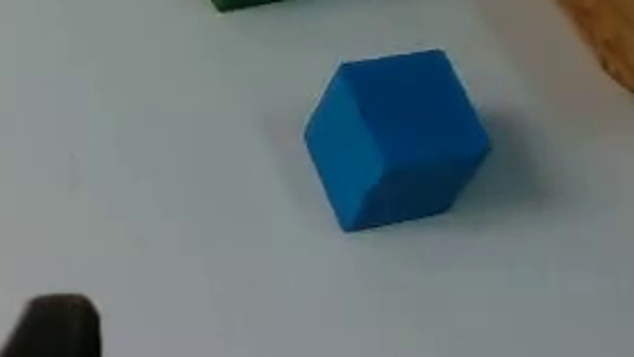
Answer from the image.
> To pick up the blue cube at (396, 137), how wide is it across?
Approx. 7.1 cm
